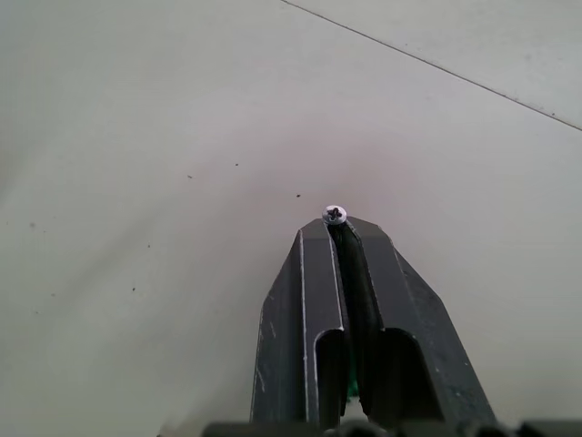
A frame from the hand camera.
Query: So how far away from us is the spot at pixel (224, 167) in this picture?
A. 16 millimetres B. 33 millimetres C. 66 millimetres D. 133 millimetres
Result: D.
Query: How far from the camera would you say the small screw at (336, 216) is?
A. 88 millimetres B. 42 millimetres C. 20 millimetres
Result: A.
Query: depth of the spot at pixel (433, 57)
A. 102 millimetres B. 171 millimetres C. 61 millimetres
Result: B.
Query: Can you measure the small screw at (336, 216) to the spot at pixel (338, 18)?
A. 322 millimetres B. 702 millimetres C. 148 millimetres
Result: C.
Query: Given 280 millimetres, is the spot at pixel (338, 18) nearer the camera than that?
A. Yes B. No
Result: A.
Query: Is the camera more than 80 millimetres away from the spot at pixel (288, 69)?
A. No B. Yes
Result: B.
